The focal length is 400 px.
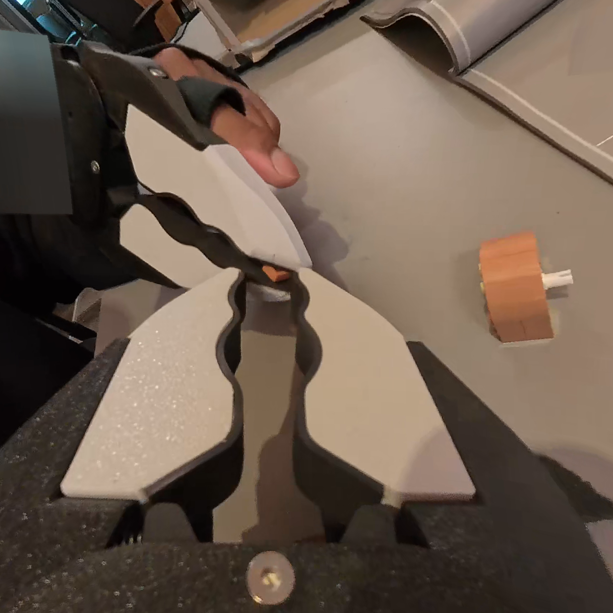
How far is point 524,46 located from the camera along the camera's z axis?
0.21 meters

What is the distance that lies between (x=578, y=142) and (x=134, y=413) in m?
0.19

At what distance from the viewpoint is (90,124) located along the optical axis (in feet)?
0.51

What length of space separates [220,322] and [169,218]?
0.284ft

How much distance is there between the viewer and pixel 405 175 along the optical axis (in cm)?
22.0

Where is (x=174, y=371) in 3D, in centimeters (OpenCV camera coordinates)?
(-2.9, 1.4, 8.3)

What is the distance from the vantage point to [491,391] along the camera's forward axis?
0.15 m

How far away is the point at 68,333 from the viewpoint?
372mm

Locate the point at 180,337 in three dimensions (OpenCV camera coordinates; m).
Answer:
(-0.031, 0.007, 0.092)

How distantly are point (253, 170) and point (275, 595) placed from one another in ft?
0.43

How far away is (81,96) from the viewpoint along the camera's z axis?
0.15 metres

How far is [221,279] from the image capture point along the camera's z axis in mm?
115

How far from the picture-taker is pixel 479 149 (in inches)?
7.98

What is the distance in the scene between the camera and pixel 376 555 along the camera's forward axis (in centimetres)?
5.4

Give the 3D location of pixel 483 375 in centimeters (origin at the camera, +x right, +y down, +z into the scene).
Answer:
(6.2, 2.5, 15.3)
